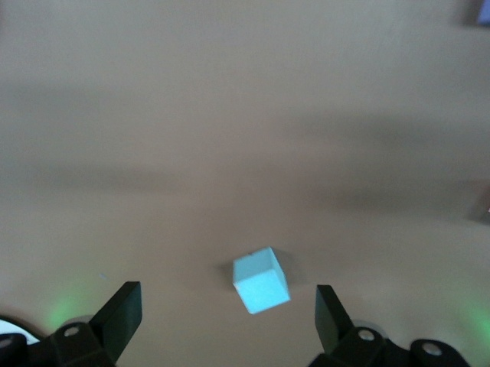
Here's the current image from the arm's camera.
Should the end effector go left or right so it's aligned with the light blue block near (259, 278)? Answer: right
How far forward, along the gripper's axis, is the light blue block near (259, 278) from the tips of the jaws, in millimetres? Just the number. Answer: 226
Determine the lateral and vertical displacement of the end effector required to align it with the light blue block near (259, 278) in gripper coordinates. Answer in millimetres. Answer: right by 26 / down by 81
